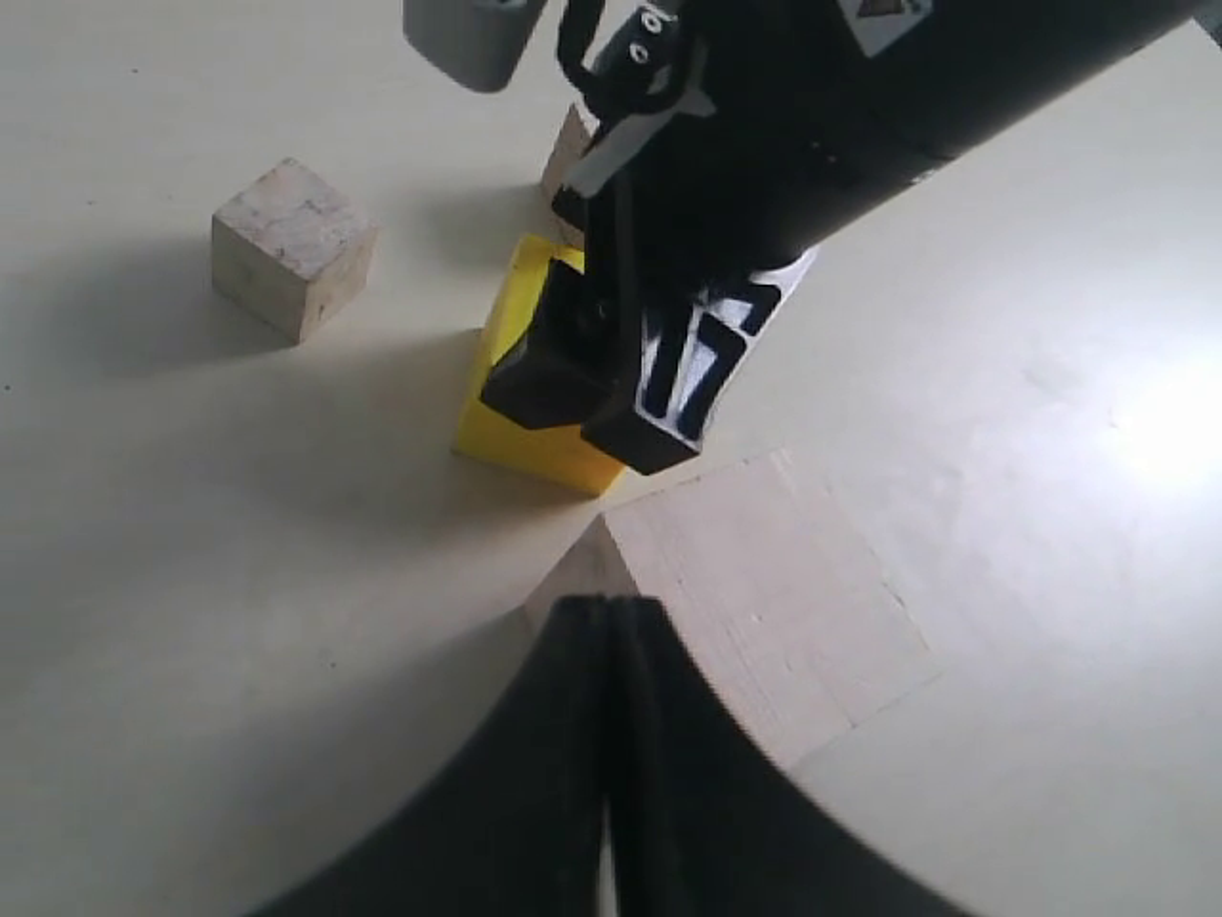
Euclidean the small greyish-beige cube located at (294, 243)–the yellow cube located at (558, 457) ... 11 cm
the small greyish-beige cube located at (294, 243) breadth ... 5 cm
